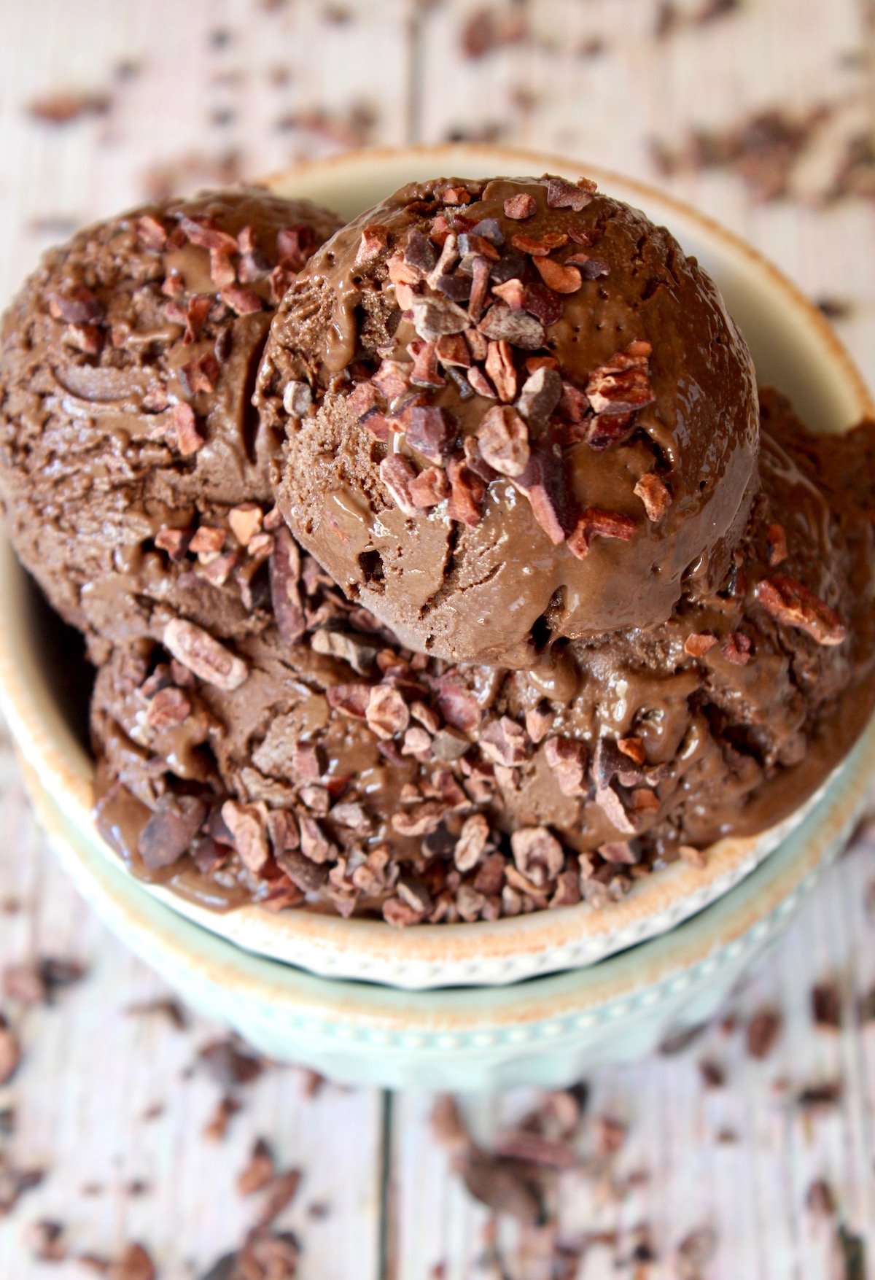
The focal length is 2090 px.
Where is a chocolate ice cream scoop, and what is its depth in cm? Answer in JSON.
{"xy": [510, 416], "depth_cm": 21.1}
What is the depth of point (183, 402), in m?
0.242
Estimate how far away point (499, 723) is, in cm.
23.9
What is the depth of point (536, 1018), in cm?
25.6
